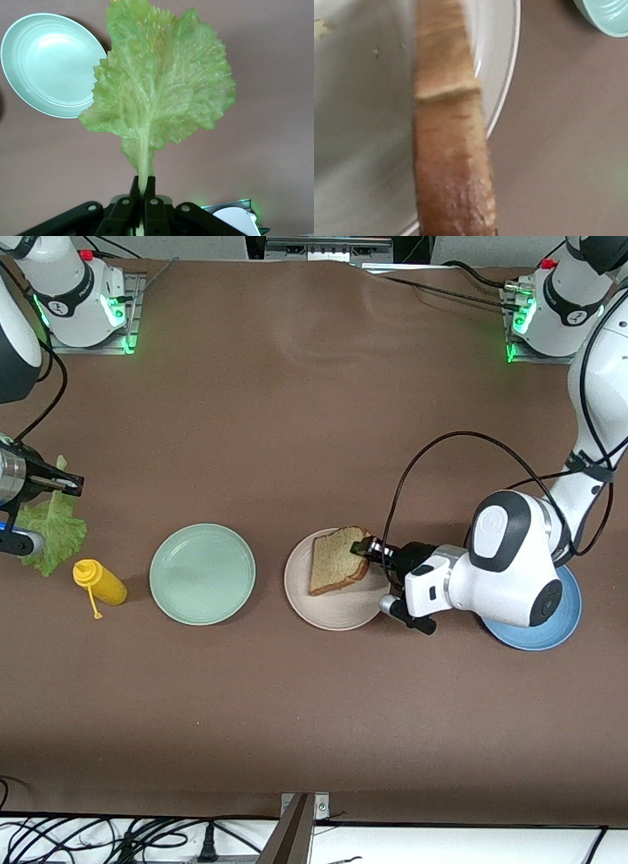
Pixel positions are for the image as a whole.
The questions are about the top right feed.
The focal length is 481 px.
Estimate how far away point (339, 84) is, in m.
0.212
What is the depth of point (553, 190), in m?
0.416
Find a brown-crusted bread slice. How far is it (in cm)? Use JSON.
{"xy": [454, 164], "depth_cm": 11.2}
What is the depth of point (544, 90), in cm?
36.7
